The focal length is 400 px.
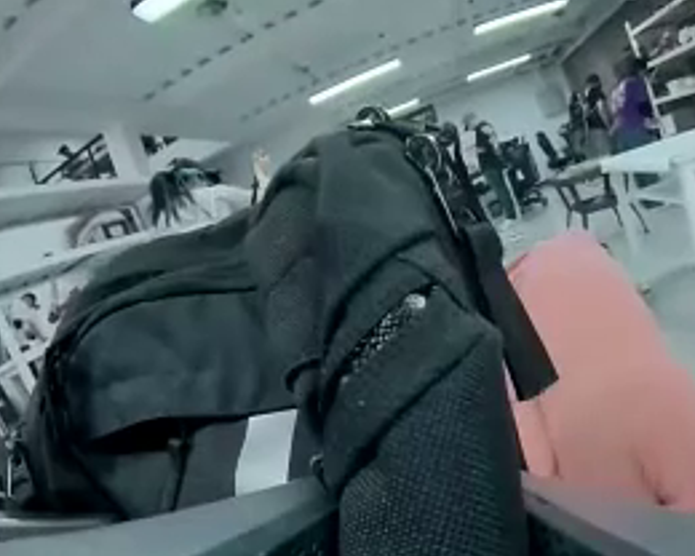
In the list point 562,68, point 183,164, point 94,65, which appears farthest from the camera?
point 562,68

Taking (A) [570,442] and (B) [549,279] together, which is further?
(B) [549,279]

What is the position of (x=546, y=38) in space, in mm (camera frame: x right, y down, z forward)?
(2749, -3512, 4841)

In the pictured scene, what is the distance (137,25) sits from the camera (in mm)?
2753

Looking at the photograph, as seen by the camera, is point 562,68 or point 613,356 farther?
point 562,68

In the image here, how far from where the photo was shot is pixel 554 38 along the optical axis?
4.798 m

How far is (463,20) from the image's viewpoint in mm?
4677

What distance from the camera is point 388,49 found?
504.3 centimetres

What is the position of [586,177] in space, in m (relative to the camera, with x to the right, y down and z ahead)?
(1.868, -0.812, 2.776)

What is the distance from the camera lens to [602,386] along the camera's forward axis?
35.1 centimetres

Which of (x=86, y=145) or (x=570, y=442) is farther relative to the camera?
(x=86, y=145)

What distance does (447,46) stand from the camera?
5112 mm

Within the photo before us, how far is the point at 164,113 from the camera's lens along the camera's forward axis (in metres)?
4.539

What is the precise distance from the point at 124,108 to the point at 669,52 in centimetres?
561.3

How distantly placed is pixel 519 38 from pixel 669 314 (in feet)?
16.587

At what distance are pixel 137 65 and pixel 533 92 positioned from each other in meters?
5.216

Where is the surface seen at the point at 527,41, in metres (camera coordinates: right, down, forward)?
(2.486, -3.468, 4.934)

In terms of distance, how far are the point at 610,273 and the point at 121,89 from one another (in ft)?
14.766

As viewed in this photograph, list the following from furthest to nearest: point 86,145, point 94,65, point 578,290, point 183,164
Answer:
point 86,145 → point 94,65 → point 183,164 → point 578,290

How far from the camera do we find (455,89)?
18.406 feet

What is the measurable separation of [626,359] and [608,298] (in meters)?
0.075

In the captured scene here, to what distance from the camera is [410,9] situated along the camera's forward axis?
3.998m

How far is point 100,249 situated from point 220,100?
9.986 ft
